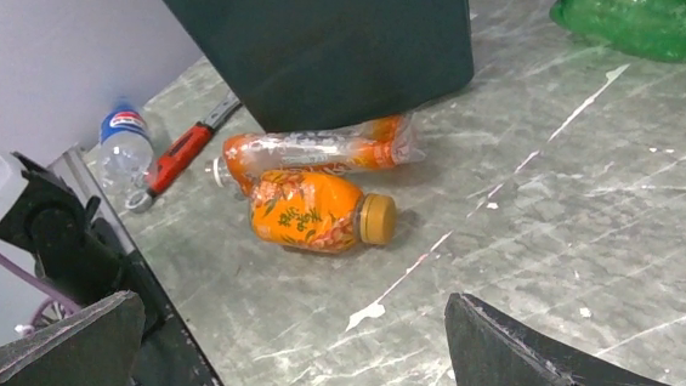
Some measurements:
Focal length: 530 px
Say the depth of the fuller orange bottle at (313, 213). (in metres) About 0.427 m.
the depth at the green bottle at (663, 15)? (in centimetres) About 40.7 cm.
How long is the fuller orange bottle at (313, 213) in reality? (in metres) About 0.119 m.
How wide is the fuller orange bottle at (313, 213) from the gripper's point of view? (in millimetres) About 64 mm.
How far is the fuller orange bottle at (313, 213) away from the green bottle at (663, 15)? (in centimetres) About 31.4 cm.
